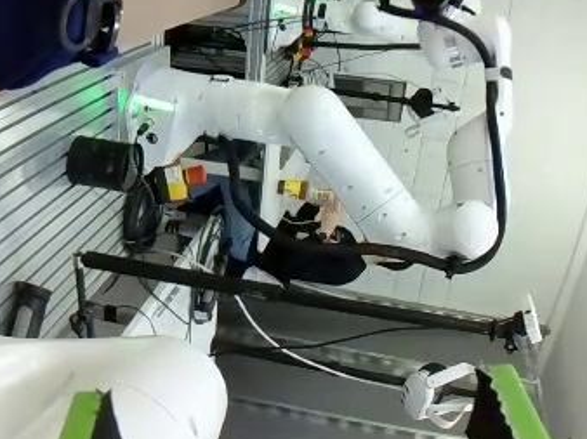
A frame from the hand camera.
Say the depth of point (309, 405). 343.4 cm
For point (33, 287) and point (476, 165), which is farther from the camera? Point (476, 165)
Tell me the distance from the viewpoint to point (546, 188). 350.6 cm
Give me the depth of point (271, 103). 108.3 cm
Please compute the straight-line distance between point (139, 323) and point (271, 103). 44.9 cm
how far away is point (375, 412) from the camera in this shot 340.0 cm
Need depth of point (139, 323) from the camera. 107.4 cm
